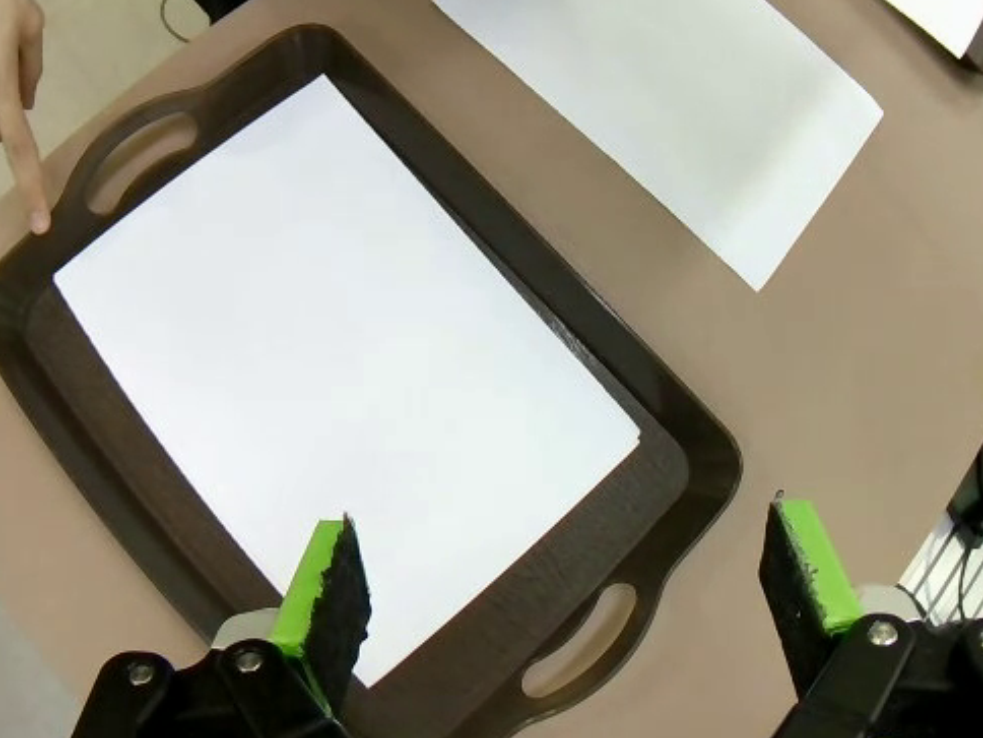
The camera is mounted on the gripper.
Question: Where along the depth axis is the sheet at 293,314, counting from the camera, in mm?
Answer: approximately 402 mm

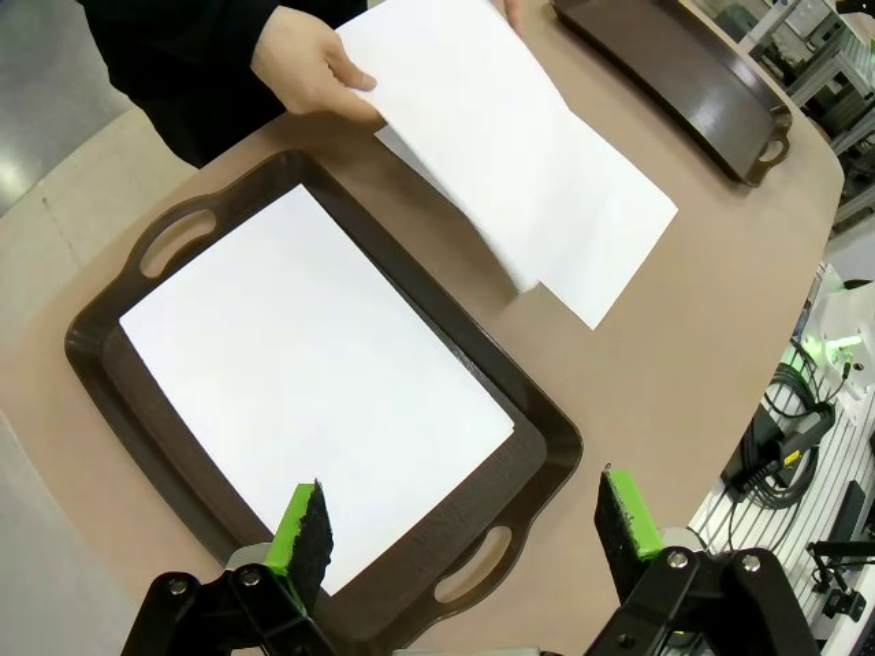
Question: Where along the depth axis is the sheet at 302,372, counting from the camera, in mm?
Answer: approximately 401 mm

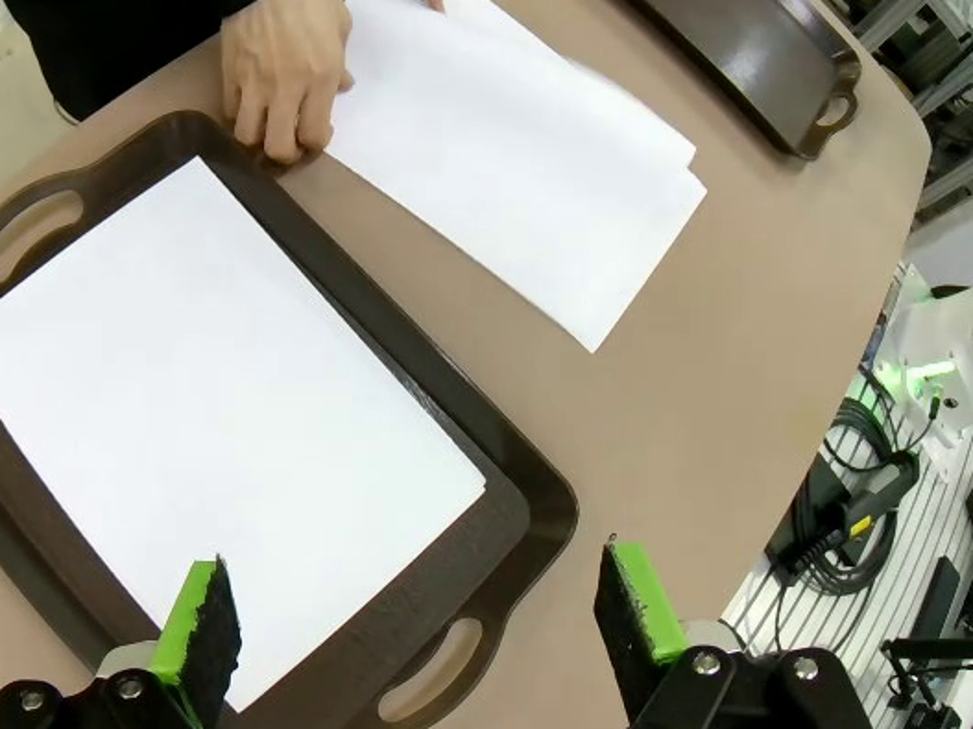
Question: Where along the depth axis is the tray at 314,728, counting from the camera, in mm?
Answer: approximately 373 mm

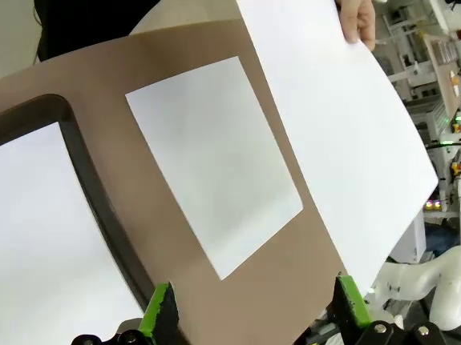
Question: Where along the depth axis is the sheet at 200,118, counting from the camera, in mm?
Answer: approximately 409 mm

